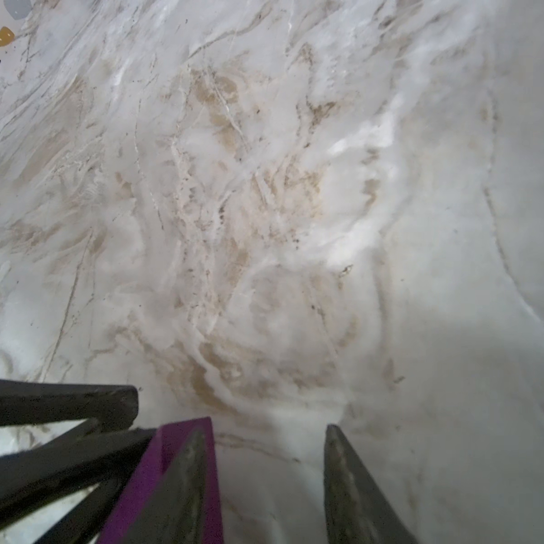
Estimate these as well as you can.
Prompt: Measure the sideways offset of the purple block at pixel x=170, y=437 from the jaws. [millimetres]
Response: Left 31 millimetres.

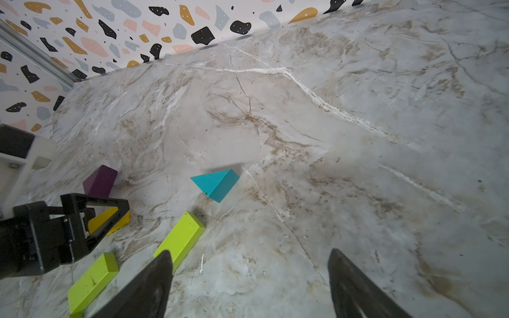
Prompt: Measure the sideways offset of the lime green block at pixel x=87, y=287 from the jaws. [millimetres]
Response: Left 206 millimetres.

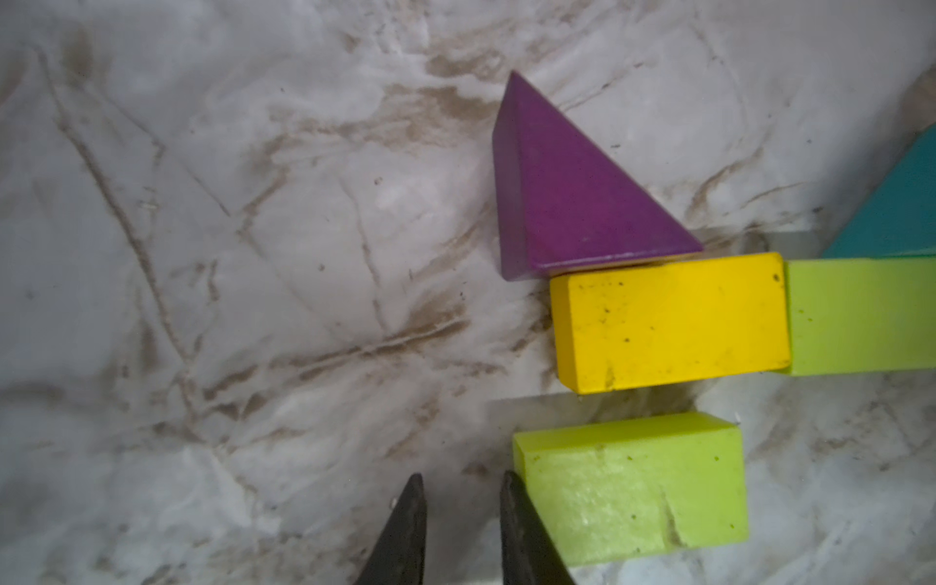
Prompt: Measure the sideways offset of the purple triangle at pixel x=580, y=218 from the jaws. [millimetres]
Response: Right 25 millimetres.

